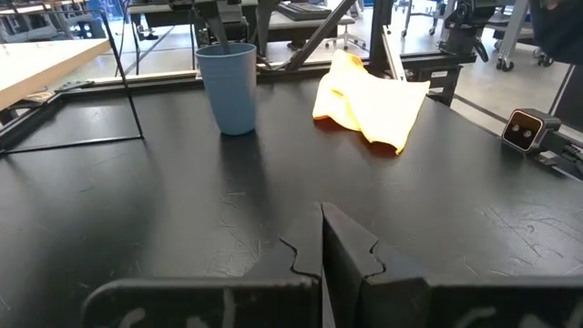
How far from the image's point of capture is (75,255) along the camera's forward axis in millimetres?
270

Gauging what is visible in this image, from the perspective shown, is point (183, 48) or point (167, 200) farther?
point (183, 48)

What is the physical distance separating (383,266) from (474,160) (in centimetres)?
37.5

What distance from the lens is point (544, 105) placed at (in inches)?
96.12

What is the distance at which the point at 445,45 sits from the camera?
0.781 meters

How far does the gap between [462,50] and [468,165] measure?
55.1cm

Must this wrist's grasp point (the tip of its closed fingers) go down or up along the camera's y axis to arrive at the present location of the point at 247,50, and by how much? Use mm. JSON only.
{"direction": "up", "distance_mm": 193}

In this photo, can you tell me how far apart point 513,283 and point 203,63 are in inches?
16.27

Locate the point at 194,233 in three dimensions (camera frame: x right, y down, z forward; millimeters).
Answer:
(-97, 65, 287)

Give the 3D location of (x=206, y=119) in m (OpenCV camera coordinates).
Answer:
(-0.153, -0.083, 0.515)

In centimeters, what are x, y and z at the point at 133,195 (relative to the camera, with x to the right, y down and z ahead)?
(-18.8, 3.3, 34.4)

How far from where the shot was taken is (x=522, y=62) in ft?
11.500

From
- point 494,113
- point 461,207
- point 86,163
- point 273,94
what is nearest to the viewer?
point 461,207

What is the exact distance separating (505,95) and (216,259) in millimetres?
3199

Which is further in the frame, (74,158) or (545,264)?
(74,158)

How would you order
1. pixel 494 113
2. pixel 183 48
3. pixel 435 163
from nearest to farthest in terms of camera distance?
pixel 435 163 < pixel 494 113 < pixel 183 48

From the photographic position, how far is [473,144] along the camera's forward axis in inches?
15.96

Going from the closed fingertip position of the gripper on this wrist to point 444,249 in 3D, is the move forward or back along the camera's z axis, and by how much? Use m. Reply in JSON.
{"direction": "forward", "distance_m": 0.148}

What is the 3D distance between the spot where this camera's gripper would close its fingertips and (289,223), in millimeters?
188

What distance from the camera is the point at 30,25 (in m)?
4.683

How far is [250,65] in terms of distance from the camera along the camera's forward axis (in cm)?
41.3

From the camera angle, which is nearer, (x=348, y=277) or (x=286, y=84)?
(x=348, y=277)

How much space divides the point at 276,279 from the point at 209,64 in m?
0.397

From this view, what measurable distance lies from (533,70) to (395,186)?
399.1 cm

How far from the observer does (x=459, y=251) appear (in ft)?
0.836

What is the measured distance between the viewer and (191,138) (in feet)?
1.509

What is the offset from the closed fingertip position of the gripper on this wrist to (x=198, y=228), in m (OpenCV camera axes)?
(-0.106, 0.042, 0.184)
